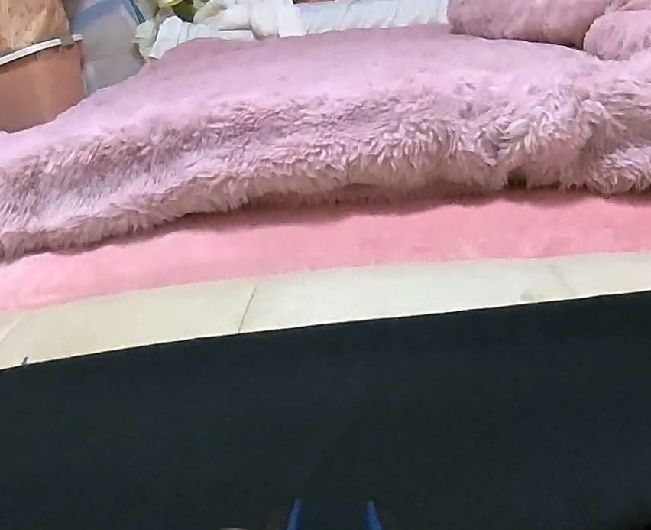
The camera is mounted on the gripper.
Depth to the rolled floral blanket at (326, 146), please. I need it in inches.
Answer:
I can't answer that: there isn't a rolled floral blanket in the photo.
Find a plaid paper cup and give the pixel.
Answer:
This image doesn't seem to have a plaid paper cup in it.
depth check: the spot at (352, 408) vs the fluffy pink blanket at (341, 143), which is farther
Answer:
The fluffy pink blanket at (341, 143)
